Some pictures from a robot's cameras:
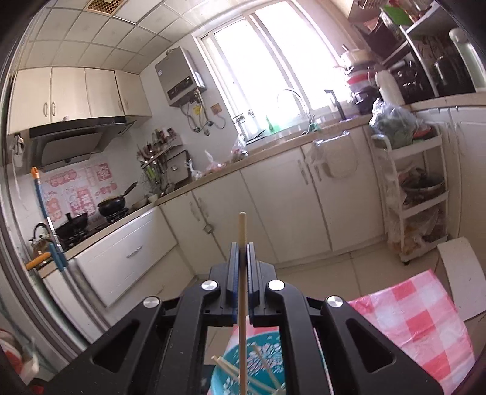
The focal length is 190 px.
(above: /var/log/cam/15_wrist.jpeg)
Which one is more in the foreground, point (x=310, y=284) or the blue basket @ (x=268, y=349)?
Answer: blue basket @ (x=268, y=349)
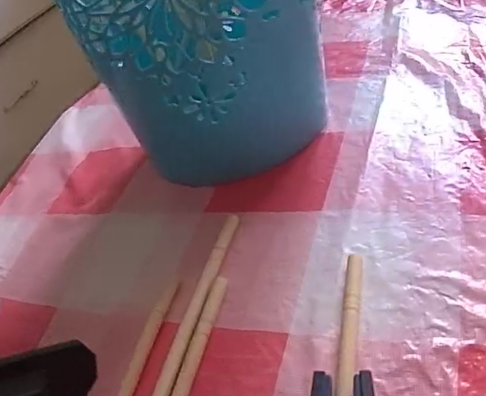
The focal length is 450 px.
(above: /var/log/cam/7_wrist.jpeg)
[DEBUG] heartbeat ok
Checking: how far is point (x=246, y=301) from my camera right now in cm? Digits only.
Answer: 15.7
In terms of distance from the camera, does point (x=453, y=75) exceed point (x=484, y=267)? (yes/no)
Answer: Yes
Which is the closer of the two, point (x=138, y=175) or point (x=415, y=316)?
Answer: point (x=415, y=316)
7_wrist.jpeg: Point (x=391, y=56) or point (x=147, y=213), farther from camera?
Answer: point (x=391, y=56)
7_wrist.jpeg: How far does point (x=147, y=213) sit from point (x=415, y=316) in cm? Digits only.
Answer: 13.4
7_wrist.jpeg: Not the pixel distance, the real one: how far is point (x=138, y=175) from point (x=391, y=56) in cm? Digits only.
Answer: 16.7
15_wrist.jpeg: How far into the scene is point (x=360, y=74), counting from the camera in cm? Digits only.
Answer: 79.2
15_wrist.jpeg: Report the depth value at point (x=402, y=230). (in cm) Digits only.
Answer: 65.0
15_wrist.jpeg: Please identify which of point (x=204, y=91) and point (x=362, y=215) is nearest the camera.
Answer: point (x=362, y=215)
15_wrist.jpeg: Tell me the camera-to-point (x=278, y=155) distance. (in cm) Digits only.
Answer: 96.8
